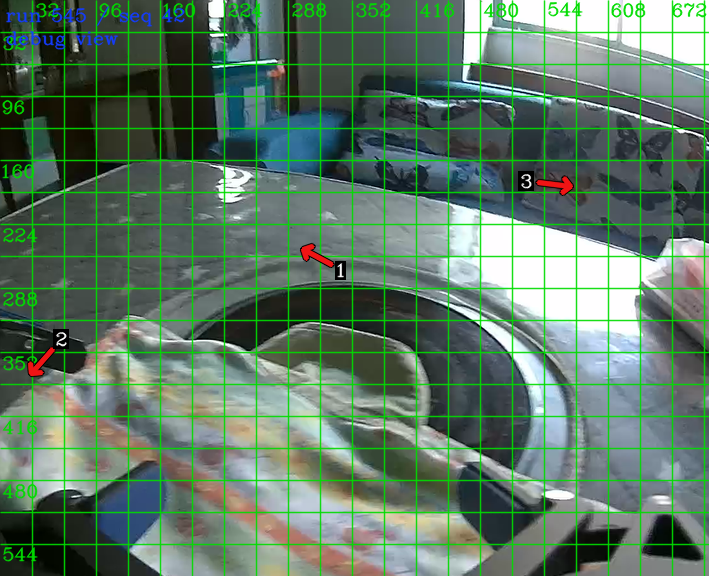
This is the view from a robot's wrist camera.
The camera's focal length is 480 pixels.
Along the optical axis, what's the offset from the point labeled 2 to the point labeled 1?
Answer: about 17.0 centimeters
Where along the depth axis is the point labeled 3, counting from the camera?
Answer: about 155.5 centimeters
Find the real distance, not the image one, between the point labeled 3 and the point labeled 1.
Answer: about 141.9 centimeters
